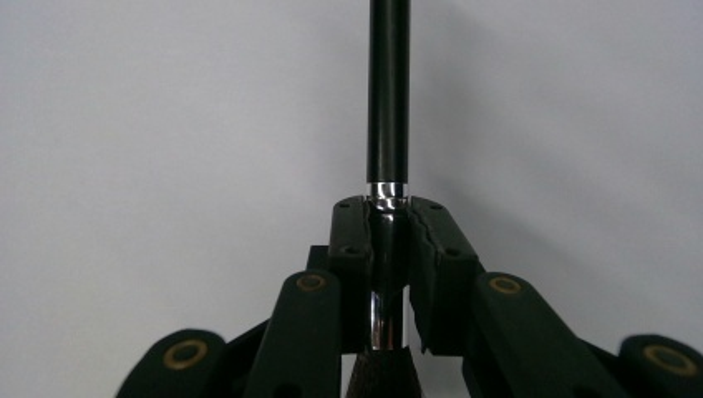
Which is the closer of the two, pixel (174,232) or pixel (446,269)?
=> pixel (446,269)
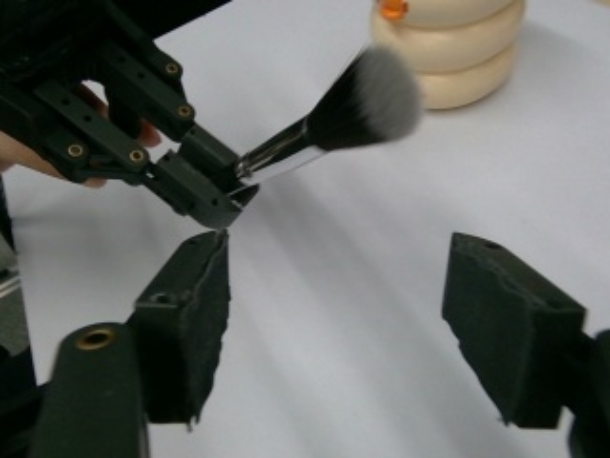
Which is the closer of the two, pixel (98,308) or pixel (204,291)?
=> pixel (204,291)
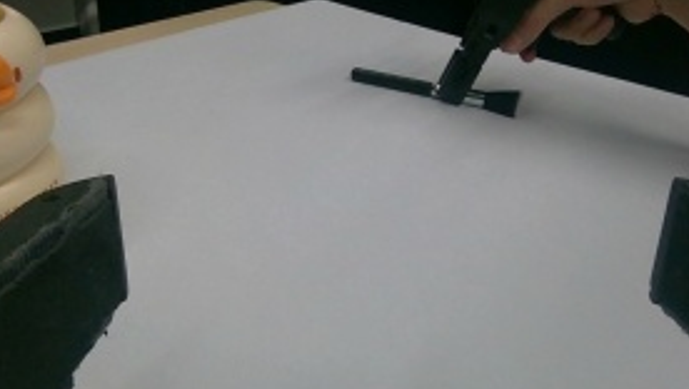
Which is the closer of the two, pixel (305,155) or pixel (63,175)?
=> pixel (63,175)
